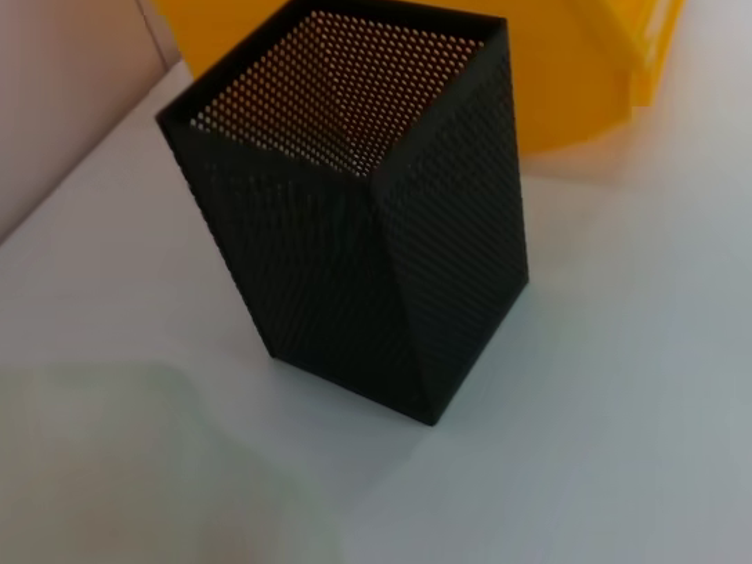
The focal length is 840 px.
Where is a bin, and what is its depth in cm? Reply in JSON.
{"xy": [346, 147], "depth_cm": 29.8}
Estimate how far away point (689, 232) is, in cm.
31.0
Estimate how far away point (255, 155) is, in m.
0.211
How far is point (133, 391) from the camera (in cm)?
30.3
